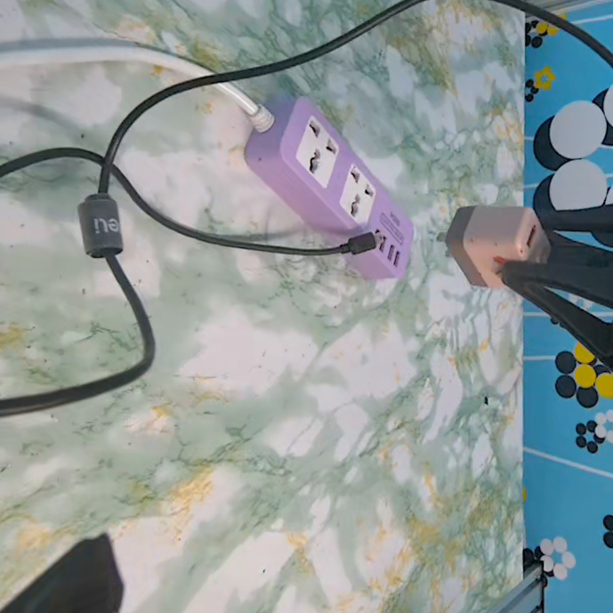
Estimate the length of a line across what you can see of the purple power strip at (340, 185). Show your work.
Physical size ≈ 5.7 cm
Edges: (305, 221), (362, 164)
Size in the image = √((362 − 305)² + (221 − 164)²) = 81 px
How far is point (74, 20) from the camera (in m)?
0.288
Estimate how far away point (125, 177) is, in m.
0.307
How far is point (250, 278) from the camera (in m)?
0.376
